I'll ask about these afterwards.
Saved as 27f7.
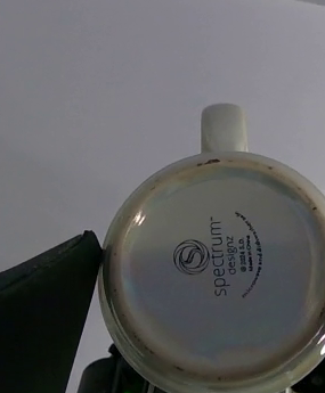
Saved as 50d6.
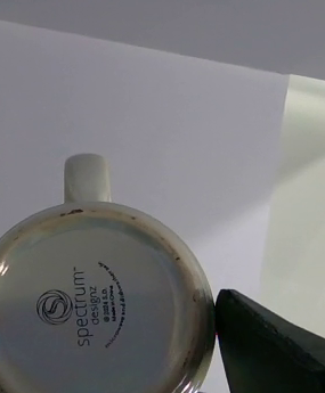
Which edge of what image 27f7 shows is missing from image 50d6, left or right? Left.
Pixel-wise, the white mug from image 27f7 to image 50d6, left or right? Left.
